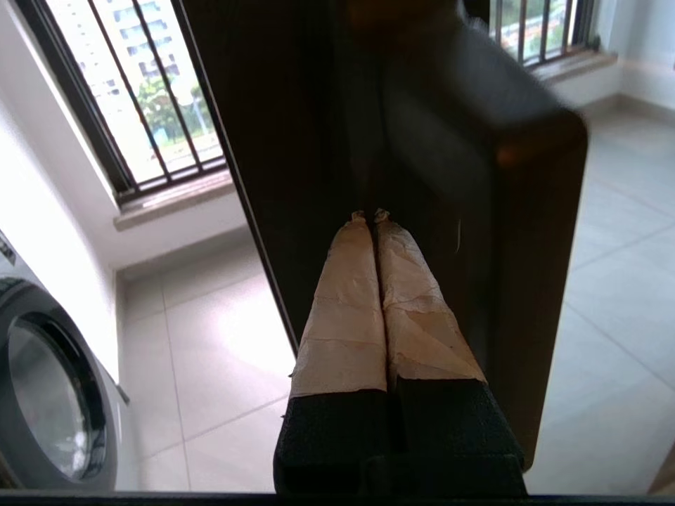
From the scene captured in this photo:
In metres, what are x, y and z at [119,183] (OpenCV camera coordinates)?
(-0.902, -0.289, 1.885)

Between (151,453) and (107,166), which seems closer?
(151,453)

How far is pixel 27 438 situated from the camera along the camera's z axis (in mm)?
713

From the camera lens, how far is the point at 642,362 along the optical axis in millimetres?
1302

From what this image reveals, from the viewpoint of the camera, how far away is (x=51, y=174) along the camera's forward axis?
5.202ft

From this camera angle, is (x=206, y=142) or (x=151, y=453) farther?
(x=206, y=142)

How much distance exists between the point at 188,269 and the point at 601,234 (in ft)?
5.287

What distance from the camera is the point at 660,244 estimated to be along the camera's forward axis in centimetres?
158.2

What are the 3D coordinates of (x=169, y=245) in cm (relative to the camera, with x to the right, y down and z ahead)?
(-68.4, -2.9, 186.6)

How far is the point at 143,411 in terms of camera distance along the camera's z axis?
55.58 inches

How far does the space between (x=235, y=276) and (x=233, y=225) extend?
238mm

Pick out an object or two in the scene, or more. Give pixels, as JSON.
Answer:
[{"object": "dark lever handle", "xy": [486, 154]}]

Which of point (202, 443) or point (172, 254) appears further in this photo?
point (172, 254)

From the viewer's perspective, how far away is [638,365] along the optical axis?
4.281ft

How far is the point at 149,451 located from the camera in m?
1.308

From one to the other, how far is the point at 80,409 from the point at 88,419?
0.118 feet

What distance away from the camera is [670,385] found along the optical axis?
1.226 meters

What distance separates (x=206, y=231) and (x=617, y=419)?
5.080ft
